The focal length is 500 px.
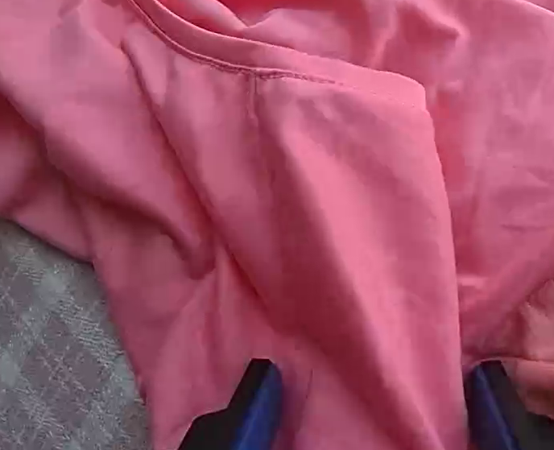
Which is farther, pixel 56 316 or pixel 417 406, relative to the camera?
pixel 56 316

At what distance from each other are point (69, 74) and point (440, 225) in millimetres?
145

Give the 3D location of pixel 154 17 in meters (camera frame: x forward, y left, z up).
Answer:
(0.170, 0.048, 0.076)

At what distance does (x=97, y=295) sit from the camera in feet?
0.587

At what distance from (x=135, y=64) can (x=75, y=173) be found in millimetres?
43

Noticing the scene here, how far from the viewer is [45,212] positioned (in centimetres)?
19.3

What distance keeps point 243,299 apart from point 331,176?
4.2cm

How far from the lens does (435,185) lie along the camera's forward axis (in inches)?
4.67

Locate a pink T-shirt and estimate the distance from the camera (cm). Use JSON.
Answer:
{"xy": [453, 69], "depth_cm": 13.8}

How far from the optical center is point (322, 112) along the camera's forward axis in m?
0.126

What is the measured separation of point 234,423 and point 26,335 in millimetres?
133

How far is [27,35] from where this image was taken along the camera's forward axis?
0.189 m

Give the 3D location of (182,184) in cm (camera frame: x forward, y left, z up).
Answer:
(15.4, 3.0, 1.3)

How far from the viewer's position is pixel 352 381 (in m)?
0.112

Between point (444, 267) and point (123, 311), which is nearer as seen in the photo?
point (444, 267)

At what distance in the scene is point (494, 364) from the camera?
10.5 cm

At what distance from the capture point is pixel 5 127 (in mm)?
199

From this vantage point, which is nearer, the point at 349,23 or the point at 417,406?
the point at 417,406
